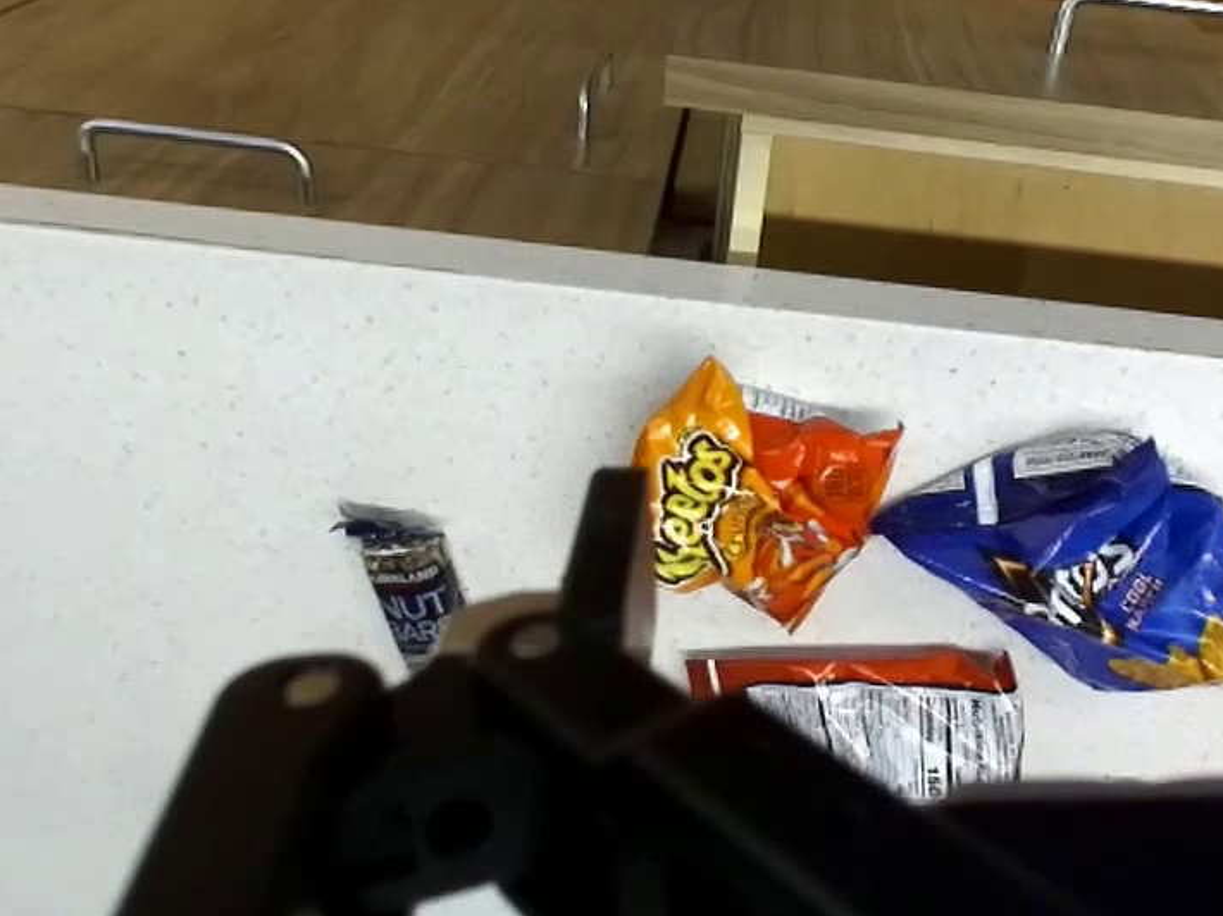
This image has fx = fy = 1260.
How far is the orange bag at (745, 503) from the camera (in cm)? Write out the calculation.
Real size ≈ 7.5 cm
Edges: (716, 581), (786, 398)
Apparent size = √((786 − 716)² + (581 − 398)²) = 196 px
Depth = focal length × real size / apparent size = 1260 × 7.5 / 196 = 48.2 cm
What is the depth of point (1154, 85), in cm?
52.3
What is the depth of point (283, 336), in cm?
49.2
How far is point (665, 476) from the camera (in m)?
0.457
